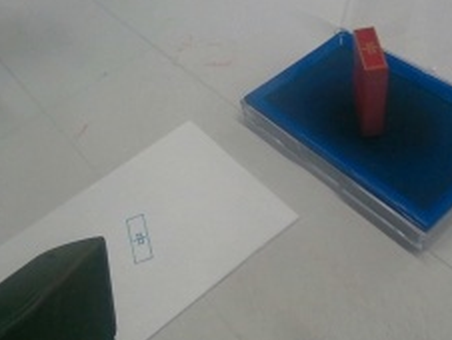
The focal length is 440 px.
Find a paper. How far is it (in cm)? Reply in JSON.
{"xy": [183, 215], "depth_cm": 23.5}
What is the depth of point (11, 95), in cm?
31.3
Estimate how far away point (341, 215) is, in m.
0.222
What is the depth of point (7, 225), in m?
0.248
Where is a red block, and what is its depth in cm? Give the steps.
Position in the image: (371, 67)
Opposite edges: (371, 29), (371, 135)
Size in pixels = 135 - 29 = 106 px
Physical size ≈ 5.0 cm
Depth = focal length · physical size / size in pixels = 440 · 5.0 / 106 = 20.8 cm
